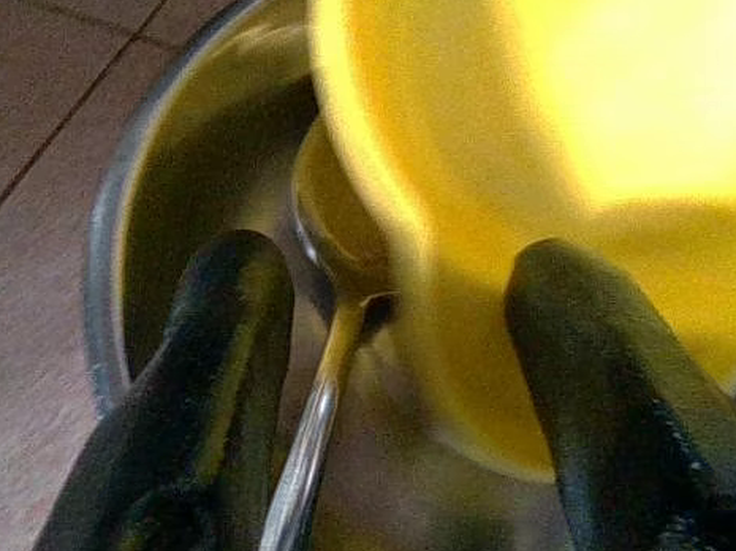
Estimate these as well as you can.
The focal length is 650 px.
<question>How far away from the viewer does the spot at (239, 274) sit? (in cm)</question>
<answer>8.7 cm</answer>
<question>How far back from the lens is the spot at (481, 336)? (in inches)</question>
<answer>4.0 in</answer>
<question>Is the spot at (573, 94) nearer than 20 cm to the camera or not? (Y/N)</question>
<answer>Y</answer>
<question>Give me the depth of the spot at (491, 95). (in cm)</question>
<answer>13.3 cm</answer>
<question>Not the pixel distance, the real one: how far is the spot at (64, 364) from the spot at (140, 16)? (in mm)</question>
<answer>101 mm</answer>
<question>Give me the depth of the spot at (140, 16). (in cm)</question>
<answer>17.1 cm</answer>
